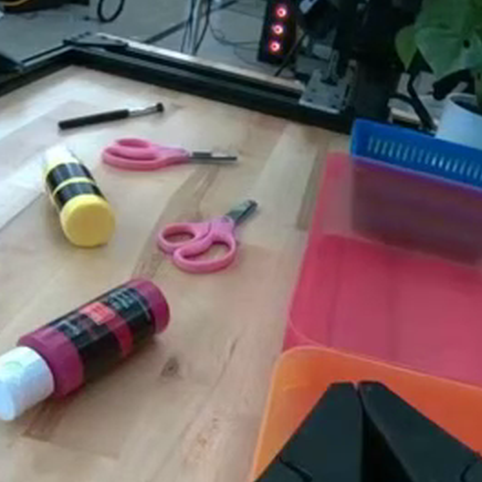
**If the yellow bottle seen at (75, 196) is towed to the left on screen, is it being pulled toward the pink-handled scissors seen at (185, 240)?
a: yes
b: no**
b

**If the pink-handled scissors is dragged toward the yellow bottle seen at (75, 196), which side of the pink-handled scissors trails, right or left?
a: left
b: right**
b

